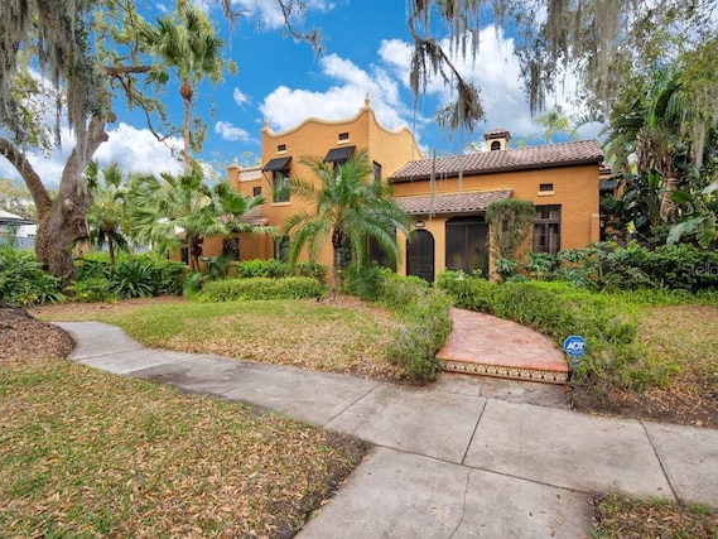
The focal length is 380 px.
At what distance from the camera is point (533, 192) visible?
544 inches

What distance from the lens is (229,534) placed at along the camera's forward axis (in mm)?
2198

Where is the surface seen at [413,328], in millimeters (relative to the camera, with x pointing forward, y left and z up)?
(5369, -753, -827)

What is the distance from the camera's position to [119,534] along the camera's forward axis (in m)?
2.15

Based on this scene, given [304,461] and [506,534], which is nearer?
[506,534]

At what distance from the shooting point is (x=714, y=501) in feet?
8.57

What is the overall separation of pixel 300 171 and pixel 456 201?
6972 millimetres

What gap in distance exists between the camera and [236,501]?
2.48 metres

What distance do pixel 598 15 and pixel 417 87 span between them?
196 cm

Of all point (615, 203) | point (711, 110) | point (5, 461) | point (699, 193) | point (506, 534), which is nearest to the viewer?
point (506, 534)

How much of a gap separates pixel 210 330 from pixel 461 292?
20.3ft

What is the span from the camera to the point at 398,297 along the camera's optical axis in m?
10.0

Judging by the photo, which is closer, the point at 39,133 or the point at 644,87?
the point at 644,87

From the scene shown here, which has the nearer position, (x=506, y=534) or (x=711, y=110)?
(x=506, y=534)

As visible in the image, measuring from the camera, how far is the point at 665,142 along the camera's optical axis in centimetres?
1257

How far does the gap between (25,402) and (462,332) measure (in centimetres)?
620

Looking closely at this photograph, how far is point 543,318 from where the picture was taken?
7210 mm

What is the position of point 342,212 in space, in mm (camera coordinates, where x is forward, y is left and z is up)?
(10745, 464, 1585)

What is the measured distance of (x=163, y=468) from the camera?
2788 millimetres

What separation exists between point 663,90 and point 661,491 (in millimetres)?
12297

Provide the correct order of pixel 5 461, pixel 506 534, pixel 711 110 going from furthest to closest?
pixel 711 110 → pixel 5 461 → pixel 506 534

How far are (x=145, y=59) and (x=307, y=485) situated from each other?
57.1 feet

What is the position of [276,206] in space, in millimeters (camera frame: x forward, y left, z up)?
(17410, 3728, 2859)
